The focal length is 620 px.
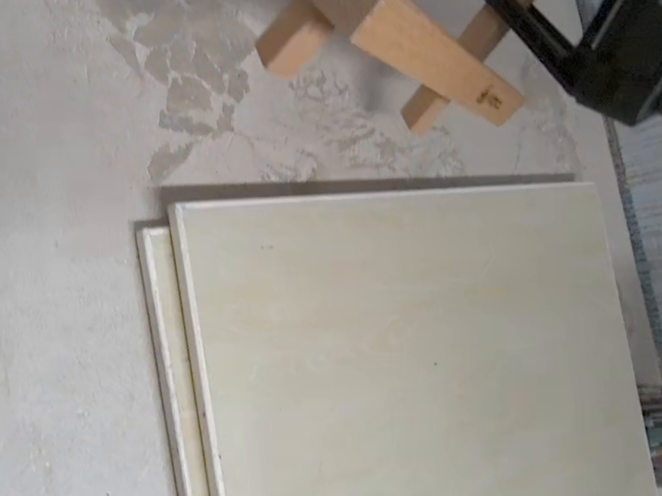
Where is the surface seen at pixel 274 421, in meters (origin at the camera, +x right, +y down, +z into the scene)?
(-0.031, 0.082, 0.312)

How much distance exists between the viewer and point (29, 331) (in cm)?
23.4

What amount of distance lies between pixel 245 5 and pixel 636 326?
504mm

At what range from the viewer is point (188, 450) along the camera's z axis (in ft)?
0.91

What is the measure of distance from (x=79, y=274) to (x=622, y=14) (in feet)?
0.88

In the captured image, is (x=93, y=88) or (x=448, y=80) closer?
(x=93, y=88)

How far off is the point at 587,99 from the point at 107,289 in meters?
0.24

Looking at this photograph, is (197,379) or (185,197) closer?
(197,379)

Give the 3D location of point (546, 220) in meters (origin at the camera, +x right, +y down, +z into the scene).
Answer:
(0.163, -0.020, 0.552)

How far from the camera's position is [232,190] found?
12.84 inches

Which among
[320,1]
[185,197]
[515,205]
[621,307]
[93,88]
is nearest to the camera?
[320,1]

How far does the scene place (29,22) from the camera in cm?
25.7

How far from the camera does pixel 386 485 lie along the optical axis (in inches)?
14.38

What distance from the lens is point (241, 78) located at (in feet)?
1.13

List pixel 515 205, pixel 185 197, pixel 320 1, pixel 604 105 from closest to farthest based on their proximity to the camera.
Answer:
pixel 320 1 → pixel 185 197 → pixel 604 105 → pixel 515 205

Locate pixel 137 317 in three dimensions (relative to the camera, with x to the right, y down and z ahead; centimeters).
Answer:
(-9.1, 3.0, 27.3)

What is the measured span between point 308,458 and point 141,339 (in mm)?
110

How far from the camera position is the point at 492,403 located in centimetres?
45.6

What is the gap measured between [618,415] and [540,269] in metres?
0.15

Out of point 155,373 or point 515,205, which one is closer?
point 155,373

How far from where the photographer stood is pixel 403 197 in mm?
425

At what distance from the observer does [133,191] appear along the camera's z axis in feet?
0.93

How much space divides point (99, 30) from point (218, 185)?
0.09 metres
